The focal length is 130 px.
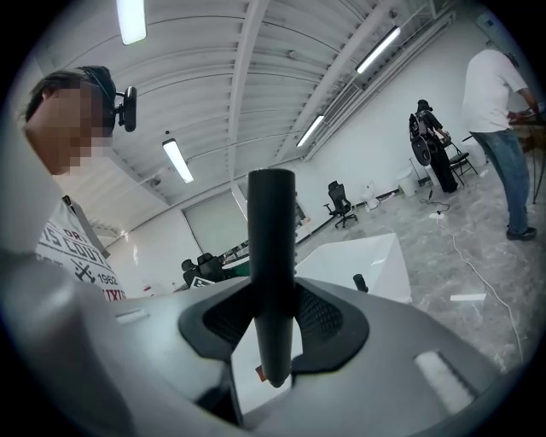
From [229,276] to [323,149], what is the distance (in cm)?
479.2

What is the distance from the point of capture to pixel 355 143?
10.247 ft

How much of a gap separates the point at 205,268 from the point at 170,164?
2157 millimetres

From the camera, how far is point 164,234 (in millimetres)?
2786

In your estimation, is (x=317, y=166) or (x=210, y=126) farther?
(x=317, y=166)

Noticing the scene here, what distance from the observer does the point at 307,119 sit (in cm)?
263.4

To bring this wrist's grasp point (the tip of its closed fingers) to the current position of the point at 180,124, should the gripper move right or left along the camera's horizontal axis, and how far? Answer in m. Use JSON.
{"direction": "left", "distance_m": 1.402}

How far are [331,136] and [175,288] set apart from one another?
19.743ft

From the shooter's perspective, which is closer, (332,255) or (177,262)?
(332,255)

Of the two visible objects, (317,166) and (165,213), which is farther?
(317,166)

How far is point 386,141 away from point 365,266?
345.3 cm

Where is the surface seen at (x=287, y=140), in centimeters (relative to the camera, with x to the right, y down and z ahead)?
(26.5, -211.5, 334.5)

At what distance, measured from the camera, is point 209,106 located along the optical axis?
138.5cm

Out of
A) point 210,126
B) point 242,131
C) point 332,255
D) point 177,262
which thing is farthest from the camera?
point 177,262

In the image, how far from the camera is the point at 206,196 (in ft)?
11.321

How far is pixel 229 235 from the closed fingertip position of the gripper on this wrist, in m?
3.804

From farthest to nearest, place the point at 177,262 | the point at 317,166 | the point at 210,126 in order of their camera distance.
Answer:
the point at 317,166
the point at 177,262
the point at 210,126

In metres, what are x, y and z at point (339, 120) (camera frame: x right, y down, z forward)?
(1.686, -2.553, 2.823)

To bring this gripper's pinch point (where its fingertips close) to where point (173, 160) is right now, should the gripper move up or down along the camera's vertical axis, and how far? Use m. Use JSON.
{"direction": "up", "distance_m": 0.870}

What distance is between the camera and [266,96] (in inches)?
67.28

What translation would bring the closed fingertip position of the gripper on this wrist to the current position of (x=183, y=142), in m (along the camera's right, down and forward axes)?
(-1.566, -1.258, 1.596)

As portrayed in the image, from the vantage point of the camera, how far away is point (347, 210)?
117.78 inches

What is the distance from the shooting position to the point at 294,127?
2899mm

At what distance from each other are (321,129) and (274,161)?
186.3 centimetres

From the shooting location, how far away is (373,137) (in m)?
2.627

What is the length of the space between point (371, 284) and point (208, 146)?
9.688 feet

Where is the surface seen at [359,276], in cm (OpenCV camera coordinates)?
(33.8, 25.3, 44.9)
